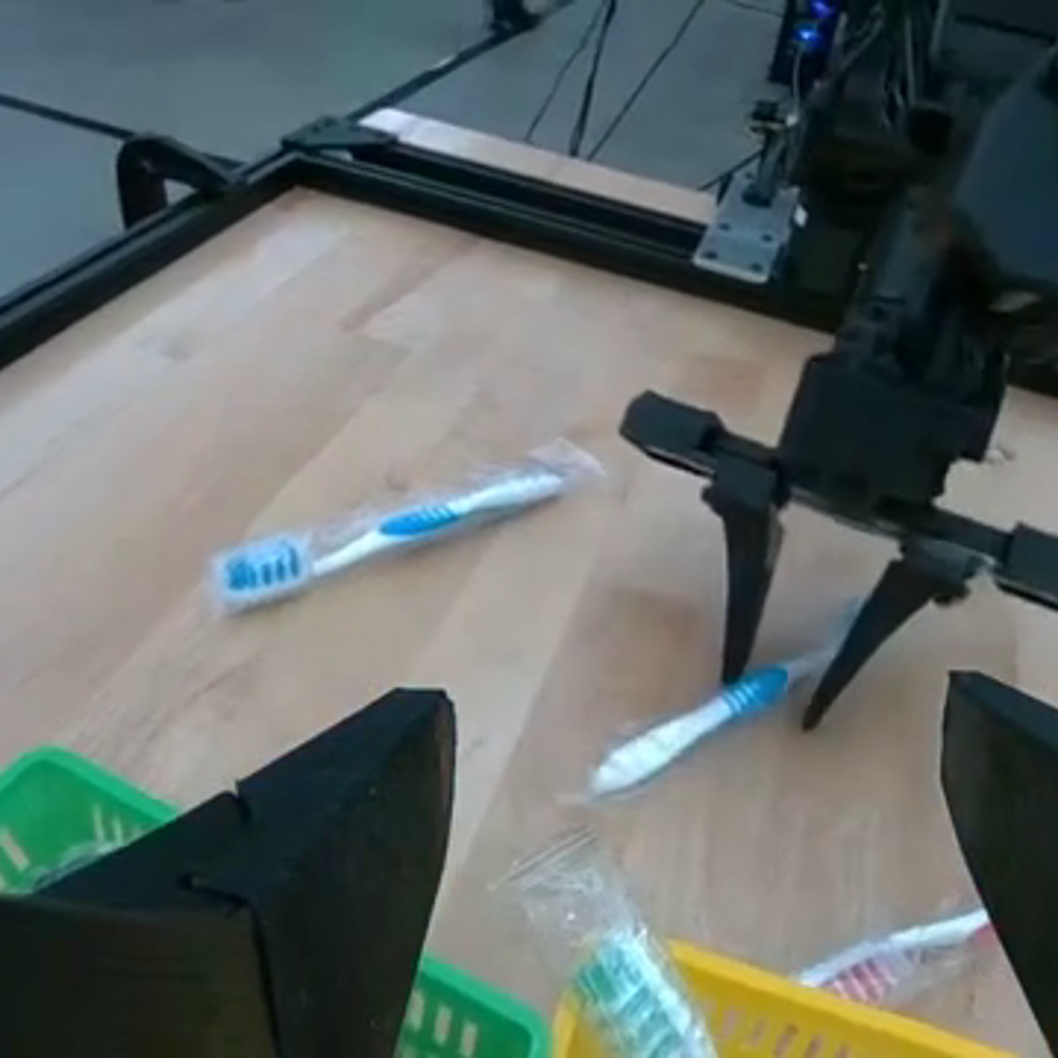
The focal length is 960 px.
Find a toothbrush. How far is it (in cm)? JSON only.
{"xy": [263, 571], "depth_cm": 36.6}
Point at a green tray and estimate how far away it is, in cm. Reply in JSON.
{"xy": [54, 809], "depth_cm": 23.8}
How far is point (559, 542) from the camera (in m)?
0.42
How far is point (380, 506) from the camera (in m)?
0.42
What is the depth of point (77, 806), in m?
0.24
